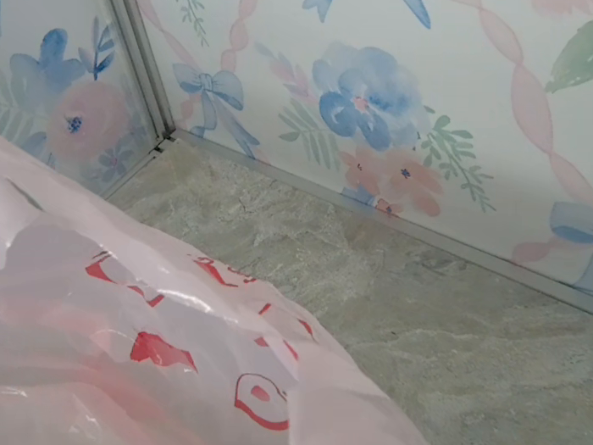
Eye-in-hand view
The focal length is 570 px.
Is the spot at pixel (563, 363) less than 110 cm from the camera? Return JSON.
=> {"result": true}
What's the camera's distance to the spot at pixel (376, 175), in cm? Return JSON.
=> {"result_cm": 75.5}
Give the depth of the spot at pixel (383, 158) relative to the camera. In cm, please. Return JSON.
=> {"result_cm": 72.7}
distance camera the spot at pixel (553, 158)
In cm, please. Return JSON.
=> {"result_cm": 59.0}
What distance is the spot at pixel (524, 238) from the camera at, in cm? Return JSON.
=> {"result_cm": 67.4}
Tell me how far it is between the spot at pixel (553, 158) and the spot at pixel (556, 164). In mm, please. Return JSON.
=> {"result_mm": 6}
